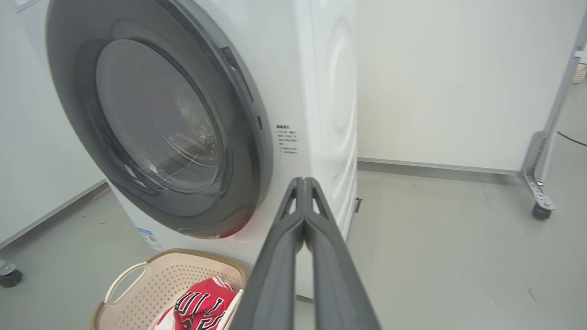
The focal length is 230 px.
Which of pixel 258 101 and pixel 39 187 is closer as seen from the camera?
pixel 258 101

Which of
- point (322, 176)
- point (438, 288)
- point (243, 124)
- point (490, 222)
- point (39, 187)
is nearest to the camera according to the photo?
point (243, 124)

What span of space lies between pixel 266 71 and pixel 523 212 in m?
0.77

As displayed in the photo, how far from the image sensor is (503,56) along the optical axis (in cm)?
55.7

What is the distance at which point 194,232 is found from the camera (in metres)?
0.45

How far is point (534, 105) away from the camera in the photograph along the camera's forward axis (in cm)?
56.4

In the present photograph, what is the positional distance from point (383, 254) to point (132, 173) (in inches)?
24.73

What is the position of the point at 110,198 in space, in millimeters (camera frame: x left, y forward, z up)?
(916, 1112, -167)

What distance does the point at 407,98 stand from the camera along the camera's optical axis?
0.71m

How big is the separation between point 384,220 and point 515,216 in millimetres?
338

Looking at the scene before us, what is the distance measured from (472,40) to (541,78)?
0.19 metres

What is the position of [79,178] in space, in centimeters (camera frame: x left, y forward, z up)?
(96.8, 100.0, -6.1)

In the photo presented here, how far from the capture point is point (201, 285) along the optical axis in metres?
0.44

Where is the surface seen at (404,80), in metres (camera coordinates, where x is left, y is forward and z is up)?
(-0.325, 0.688, 0.249)

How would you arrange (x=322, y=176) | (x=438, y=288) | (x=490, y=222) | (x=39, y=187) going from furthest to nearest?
(x=39, y=187) → (x=490, y=222) → (x=438, y=288) → (x=322, y=176)

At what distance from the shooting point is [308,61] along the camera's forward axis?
0.28 m

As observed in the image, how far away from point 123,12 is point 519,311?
0.81 m

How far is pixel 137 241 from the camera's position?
777mm

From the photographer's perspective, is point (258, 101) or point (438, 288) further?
point (438, 288)

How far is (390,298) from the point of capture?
469 mm

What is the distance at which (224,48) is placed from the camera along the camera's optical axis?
11.01 inches

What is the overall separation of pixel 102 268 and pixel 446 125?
3.793 ft
